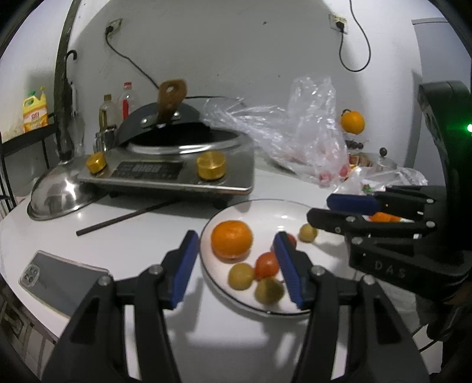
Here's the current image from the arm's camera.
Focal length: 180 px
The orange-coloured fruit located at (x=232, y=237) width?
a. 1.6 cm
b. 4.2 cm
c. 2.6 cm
b.
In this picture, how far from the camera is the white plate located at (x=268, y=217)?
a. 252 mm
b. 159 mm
a.
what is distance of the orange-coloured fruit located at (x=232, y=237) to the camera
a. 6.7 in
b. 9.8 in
a.
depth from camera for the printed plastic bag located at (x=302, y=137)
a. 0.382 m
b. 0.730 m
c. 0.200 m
a.
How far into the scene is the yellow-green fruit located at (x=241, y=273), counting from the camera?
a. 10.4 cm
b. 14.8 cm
b.
